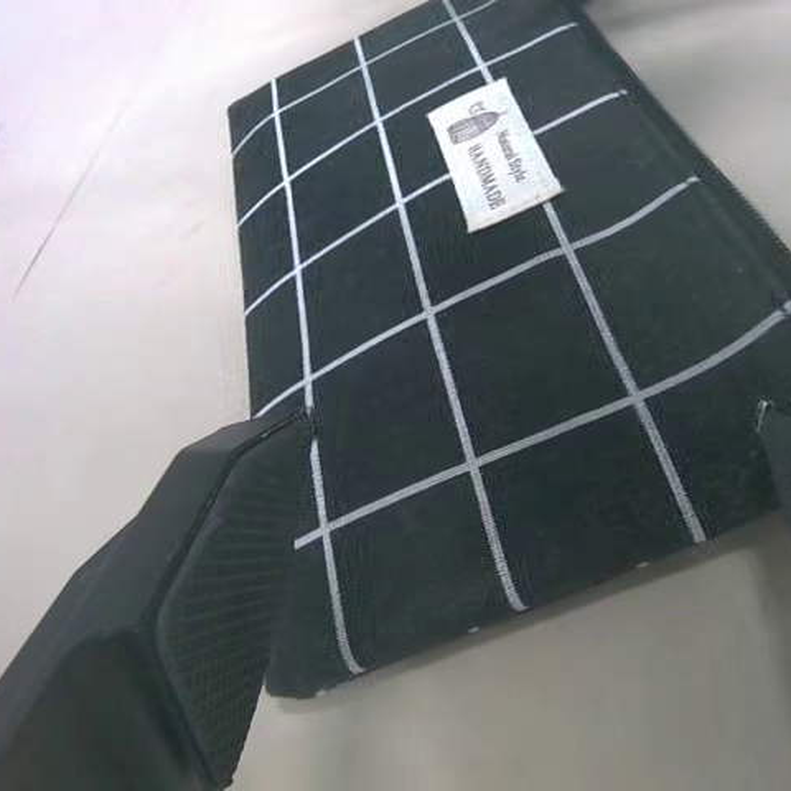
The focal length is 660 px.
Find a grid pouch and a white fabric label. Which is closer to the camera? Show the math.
Grid pouch: pixel (498, 361), depth ≈ 13.4 cm
White fabric label: pixel (495, 155), depth ≈ 16.5 cm
Depths: 13.4 < 16.5
Closer to the camera: grid pouch
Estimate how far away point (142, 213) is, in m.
0.270
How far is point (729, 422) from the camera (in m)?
0.108
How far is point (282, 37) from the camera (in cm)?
30.2
